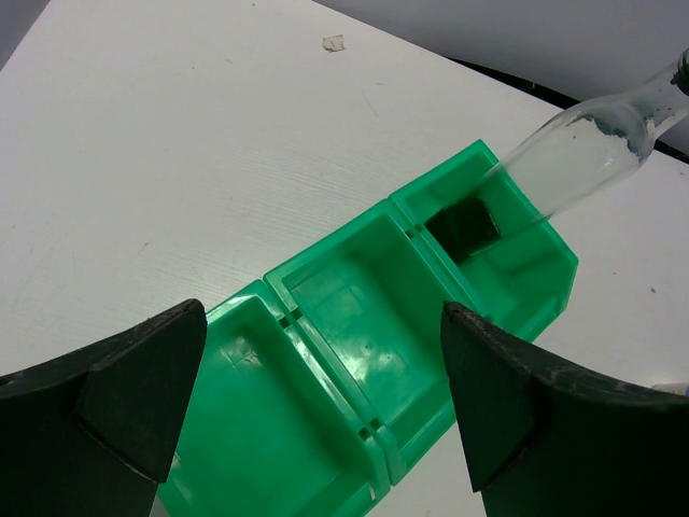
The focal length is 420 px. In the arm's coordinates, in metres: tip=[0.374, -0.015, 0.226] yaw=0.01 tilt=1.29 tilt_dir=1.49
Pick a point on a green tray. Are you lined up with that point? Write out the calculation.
Green tray: at (323, 242)
Going straight down, the gripper lands at: (251, 379)
Error right in the image ~ 0.036 m
Error up in the image ~ 0.089 m
Image right, in the arm's axes = (cos(yaw), sin(yaw)) = (cos(0.01), sin(0.01)) = (1.000, 0.010)
Image up, in the arm's axes = (-sin(yaw), cos(yaw)) = (-0.010, 1.000)
Move = error right * image right + error up * image up = 0.036 * (1.000, 0.010) + 0.089 * (-0.010, 1.000) = (0.035, 0.089) m
Goal = tip + move = (0.374, -0.015) + (0.035, 0.089) = (0.409, 0.074) m
Distance to move = sqrt(0.035**2 + 0.089**2) = 0.096 m
Lined up (within 0.02 m)? 0.096 >= 0.02, so no
